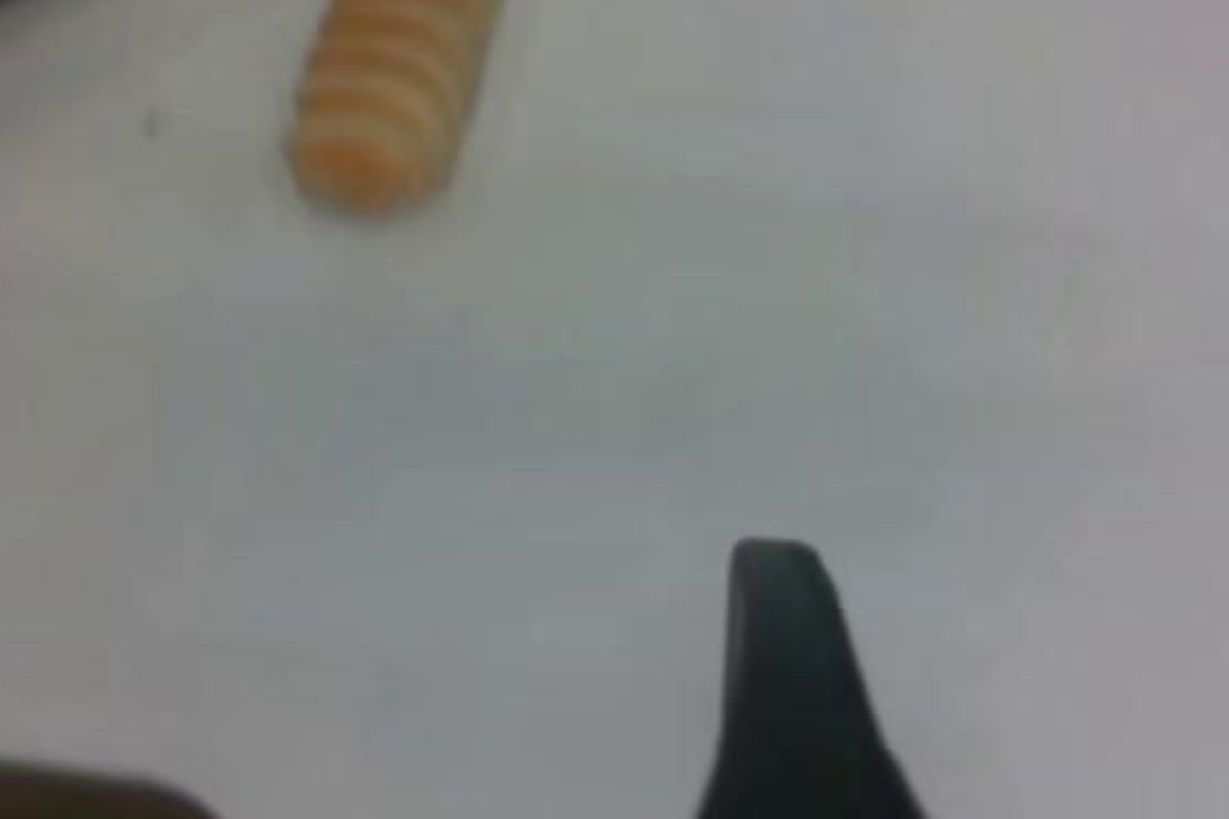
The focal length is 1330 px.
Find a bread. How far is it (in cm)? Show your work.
Location: (393, 64)
Opposite edges: (324, 27), (477, 71)
Apparent size = √((477 − 324)² + (71 − 27)²) = 159 px
Real size ≈ 6.1 cm
Distance from the camera = focal length × real size ÷ apparent size = 1330 × 6.1 ÷ 159 = 51.0 cm
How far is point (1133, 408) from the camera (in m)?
0.467
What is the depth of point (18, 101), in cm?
55.1
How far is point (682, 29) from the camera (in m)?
0.556
